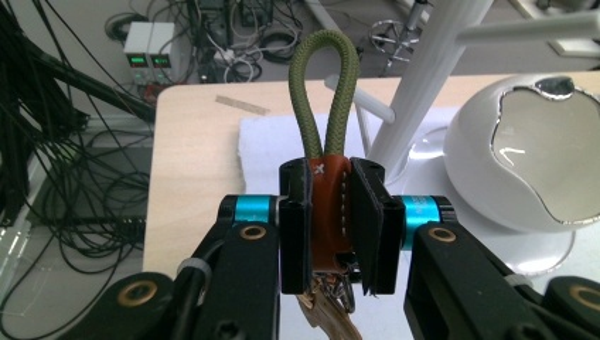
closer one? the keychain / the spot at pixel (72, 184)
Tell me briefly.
The keychain.
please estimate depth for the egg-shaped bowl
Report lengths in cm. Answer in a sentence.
The egg-shaped bowl sits about 29.8 centimetres away.
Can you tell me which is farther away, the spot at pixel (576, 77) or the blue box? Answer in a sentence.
I'd need a view that shows the blue box, and this one doesn't.
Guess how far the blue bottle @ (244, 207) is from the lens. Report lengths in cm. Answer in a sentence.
I don't see the blue bottle anywhere in the frame.
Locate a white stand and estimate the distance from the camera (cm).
(425, 78), 14.6 centimetres
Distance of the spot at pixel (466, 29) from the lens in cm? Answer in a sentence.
That's 12.9 centimetres.
